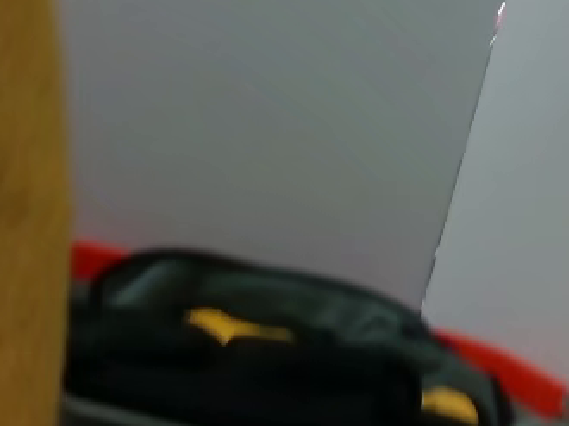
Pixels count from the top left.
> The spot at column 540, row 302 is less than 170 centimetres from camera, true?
yes
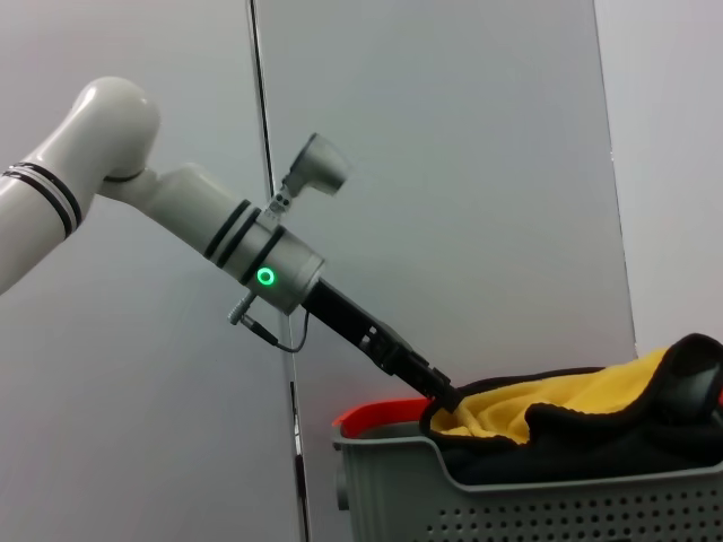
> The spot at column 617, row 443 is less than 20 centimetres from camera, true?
no
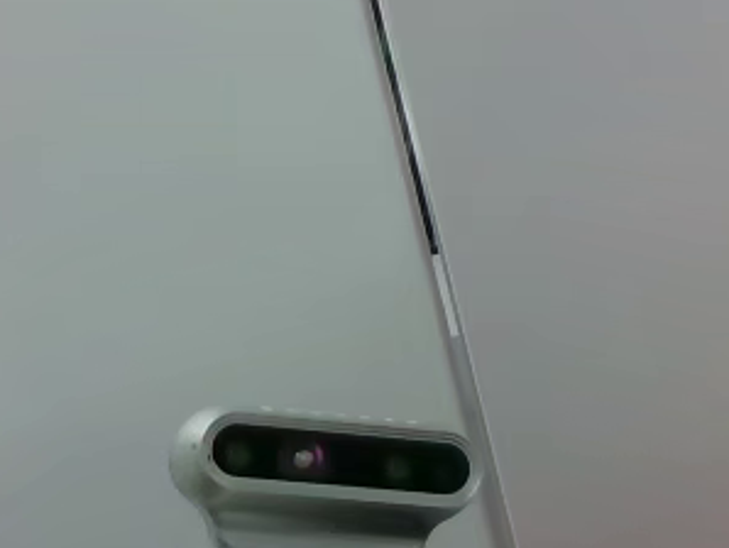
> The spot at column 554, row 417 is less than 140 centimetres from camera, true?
yes
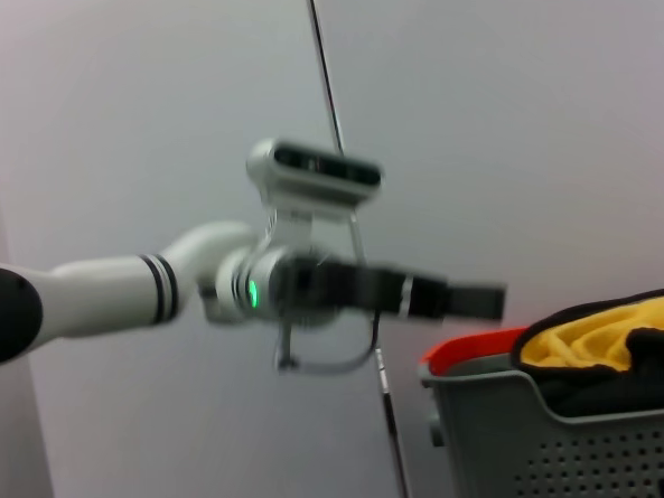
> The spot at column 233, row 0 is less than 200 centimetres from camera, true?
yes
